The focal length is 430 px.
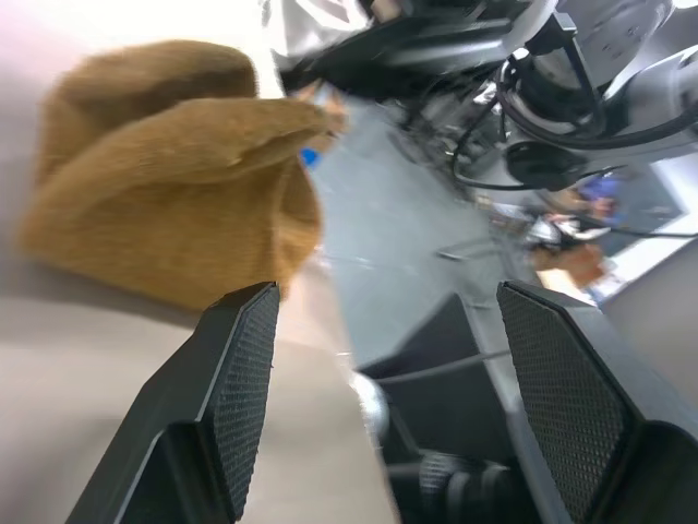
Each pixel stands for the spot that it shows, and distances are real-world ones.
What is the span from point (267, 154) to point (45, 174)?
59mm

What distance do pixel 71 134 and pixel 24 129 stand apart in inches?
1.08

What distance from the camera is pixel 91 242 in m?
0.111

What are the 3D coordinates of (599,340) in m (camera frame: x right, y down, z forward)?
(0.041, 0.013, 0.070)

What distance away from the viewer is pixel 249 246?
14.3 cm

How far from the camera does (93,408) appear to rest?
101 mm

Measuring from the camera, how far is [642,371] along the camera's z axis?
0.064 meters

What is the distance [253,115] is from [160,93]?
0.123ft

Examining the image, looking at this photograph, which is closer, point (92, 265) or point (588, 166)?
point (92, 265)

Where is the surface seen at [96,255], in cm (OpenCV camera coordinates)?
(-6.7, -0.2, 11.3)

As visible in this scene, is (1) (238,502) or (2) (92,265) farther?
(2) (92,265)

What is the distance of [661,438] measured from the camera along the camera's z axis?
5.6 cm

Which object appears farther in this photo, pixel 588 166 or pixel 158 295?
pixel 588 166

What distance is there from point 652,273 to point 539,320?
203 mm

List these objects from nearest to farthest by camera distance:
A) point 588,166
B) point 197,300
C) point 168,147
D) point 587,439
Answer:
point 587,439, point 168,147, point 197,300, point 588,166

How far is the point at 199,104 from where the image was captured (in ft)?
0.346

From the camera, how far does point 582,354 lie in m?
0.068

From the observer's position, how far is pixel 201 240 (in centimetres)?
13.2

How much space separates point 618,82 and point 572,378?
261mm

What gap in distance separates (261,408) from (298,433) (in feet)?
0.206

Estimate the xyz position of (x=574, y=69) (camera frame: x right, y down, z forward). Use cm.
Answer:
(12.5, -10.8, 23.5)

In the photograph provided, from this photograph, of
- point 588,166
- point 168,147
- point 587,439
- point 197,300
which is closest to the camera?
point 587,439

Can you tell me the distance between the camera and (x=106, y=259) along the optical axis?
11.5 cm
